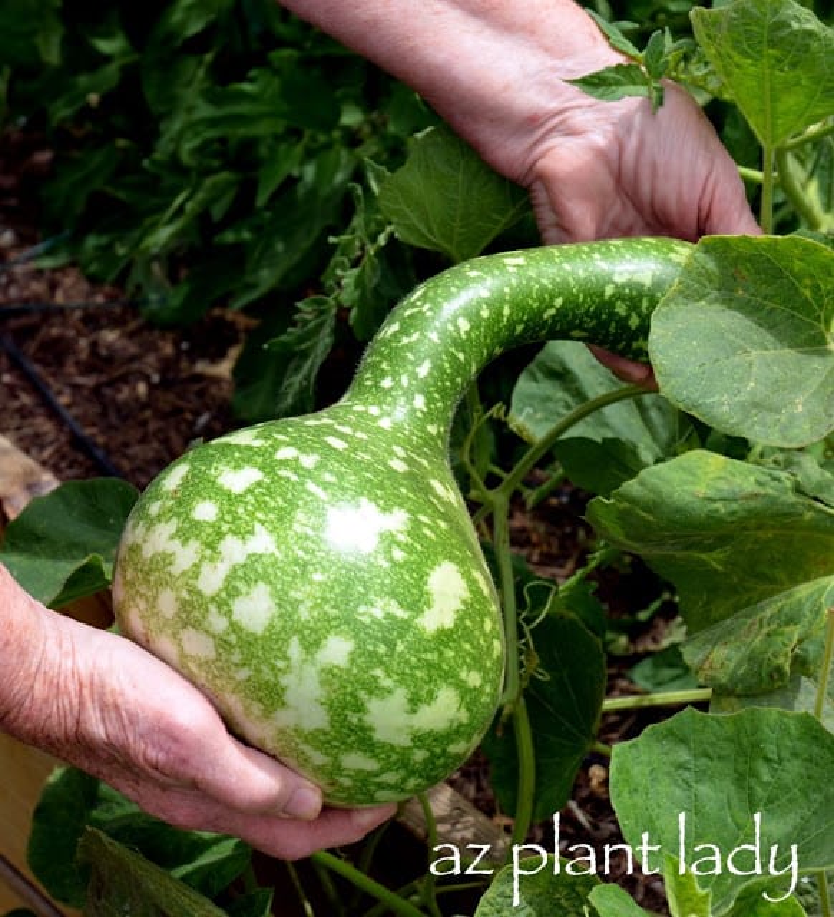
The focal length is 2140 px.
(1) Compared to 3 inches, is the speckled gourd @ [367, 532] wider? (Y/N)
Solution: Y.
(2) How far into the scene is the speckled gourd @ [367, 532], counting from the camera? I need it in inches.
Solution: 32.1
